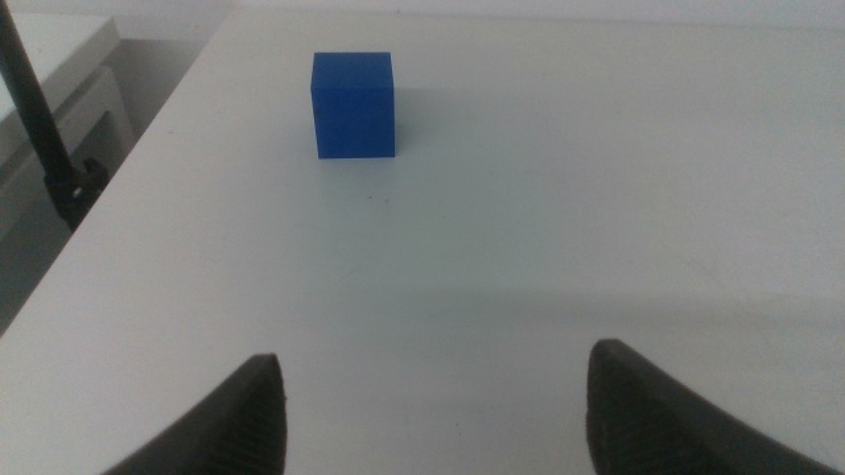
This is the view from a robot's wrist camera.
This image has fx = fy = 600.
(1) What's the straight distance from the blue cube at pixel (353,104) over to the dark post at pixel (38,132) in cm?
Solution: They're about 24.3 centimeters apart.
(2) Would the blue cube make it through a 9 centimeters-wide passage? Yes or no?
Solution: Yes
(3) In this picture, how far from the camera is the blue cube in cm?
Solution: About 36.9 centimeters.
